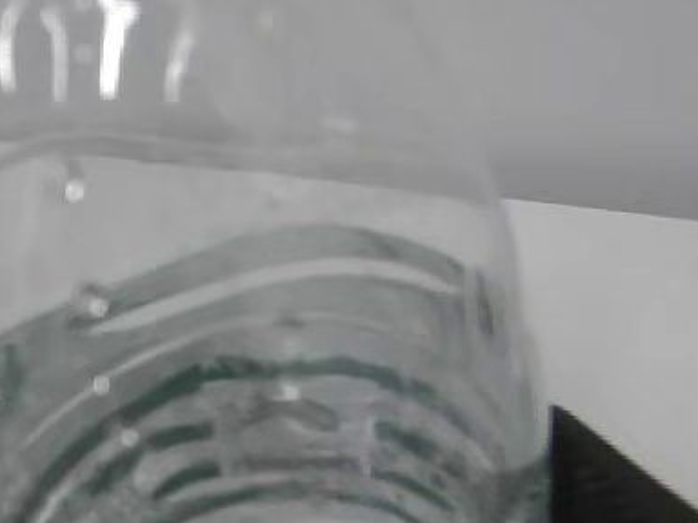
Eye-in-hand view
Q: Which sits closer to the camera, the point at <508, 398> or the point at <460, 129>, in this frame?
A: the point at <508, 398>
Q: Can you estimate how far the point at <511, 387> is from the point at <460, 129>? Spell it out.
A: one hundred thirty-two millimetres
Q: Relative to the camera, is the point at <511, 387> nearer than the point at <600, 106>? Return a boolean.
A: true
Q: Is the point at <120, 0> nearer to the point the photo was taken from than the point at <684, 8>? Return a boolean.
A: false
Q: How far into the scene is the point at <662, 244>, counting from the camera? Spell it out.
A: three hundred two millimetres
Q: How distant is the point at <662, 244> from the point at <508, 398>? Spell it out.
A: ninety-six millimetres
